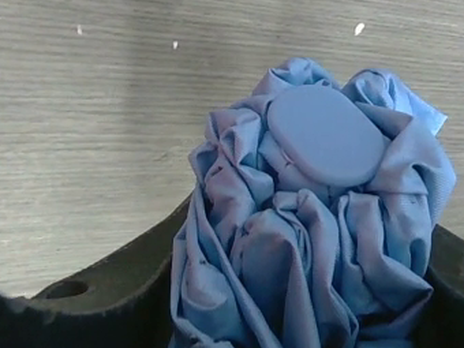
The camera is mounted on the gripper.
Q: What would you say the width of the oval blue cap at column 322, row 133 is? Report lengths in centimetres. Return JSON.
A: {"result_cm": 2.2}
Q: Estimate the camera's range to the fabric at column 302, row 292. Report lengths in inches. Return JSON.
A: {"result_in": 3.1}
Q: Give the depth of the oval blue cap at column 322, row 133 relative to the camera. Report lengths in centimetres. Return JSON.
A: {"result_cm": 9.1}
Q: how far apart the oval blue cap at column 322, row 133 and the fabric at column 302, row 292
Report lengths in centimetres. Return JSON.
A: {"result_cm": 2.7}
